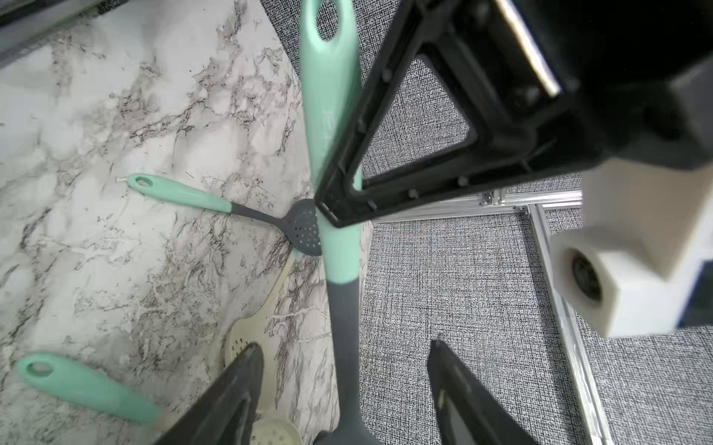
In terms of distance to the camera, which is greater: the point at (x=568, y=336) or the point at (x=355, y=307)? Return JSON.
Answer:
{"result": "point at (x=568, y=336)"}
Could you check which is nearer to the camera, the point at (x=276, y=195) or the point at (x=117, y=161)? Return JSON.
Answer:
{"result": "point at (x=117, y=161)"}
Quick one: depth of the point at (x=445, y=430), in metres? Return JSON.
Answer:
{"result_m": 0.083}
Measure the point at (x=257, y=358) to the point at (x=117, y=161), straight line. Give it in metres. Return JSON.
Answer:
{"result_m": 0.249}
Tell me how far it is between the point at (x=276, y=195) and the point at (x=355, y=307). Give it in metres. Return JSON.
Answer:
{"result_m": 0.350}
